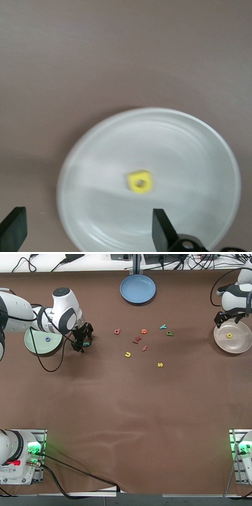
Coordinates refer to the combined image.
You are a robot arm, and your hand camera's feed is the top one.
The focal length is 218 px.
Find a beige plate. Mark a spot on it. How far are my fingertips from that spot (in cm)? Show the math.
Where the fingertips would meet: at (91, 214), depth ≈ 16.4 cm
Beige plate: at (194, 145), depth ≈ 24.1 cm
Ahead = object depth - fingertip depth = 24.1 - 16.4 = 7.7 cm
Right of the fingertips ≈ 10.9 cm
Down from the fingertips ≈ -4.8 cm
Distance = sqrt(ahead^2 + right^2 + down^2) = sqrt(7.7^2 + 10.9^2 + (-4.8)^2) = 14.2 cm
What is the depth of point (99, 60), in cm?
22.9
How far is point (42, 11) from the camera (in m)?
0.218
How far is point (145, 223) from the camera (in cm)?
26.4
